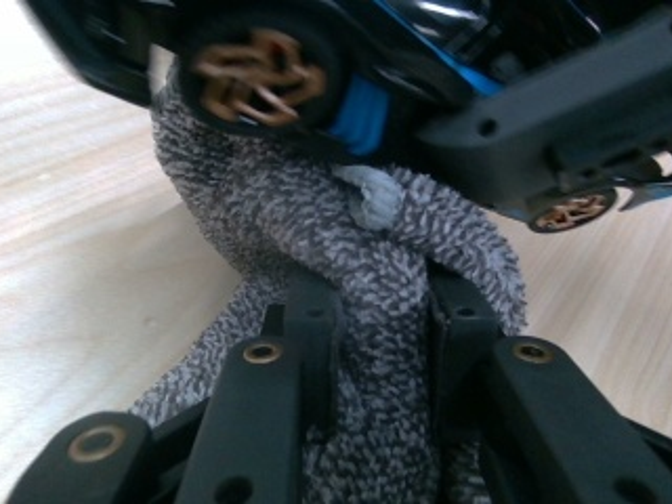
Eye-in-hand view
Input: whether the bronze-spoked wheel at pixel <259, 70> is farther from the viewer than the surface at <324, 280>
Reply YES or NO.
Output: NO.
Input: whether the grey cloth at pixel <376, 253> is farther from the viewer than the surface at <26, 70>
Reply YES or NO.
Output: NO.
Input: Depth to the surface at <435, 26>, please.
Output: 7.1 cm.
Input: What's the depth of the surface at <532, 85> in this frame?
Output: 6.5 cm.
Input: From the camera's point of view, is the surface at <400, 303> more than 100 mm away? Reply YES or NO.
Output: NO.
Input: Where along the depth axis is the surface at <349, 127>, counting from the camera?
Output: 6.7 cm.
